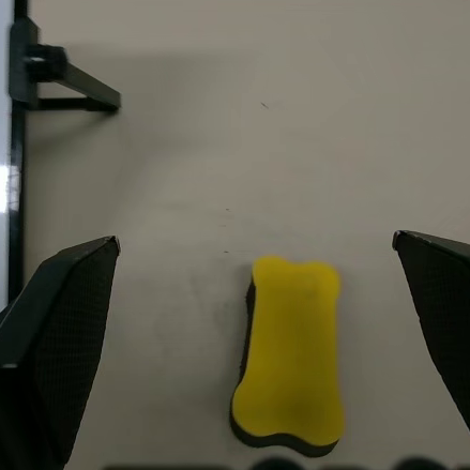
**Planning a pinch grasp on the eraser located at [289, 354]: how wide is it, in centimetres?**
3.5

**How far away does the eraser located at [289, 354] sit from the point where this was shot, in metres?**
0.160

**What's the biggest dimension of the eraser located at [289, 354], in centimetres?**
7.1

